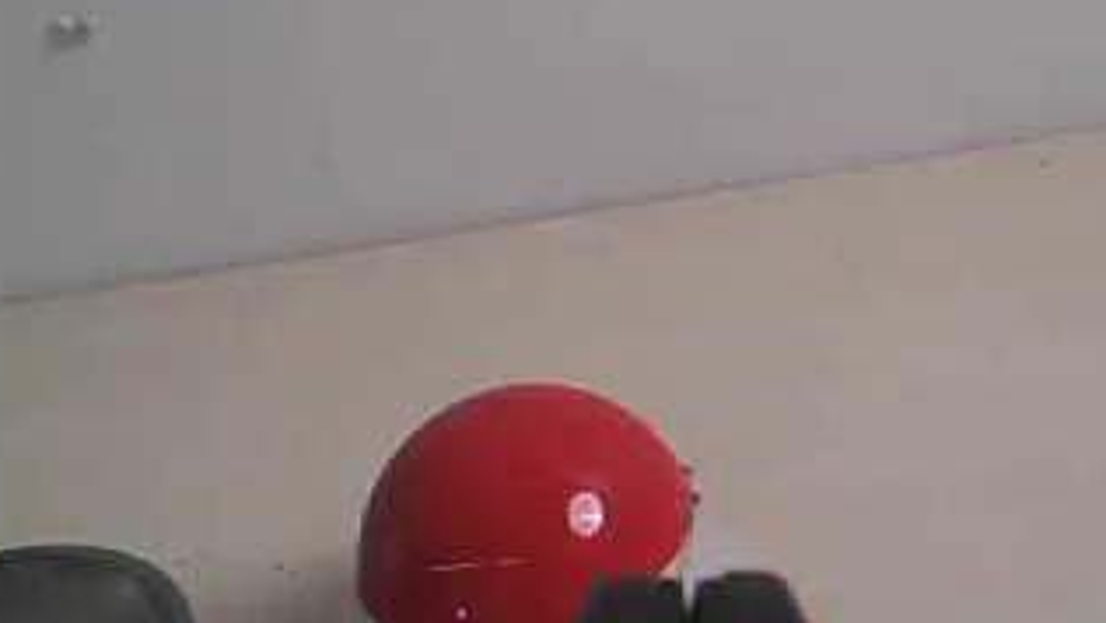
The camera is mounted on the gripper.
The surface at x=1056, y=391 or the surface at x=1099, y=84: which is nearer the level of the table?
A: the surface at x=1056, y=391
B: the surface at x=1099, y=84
A
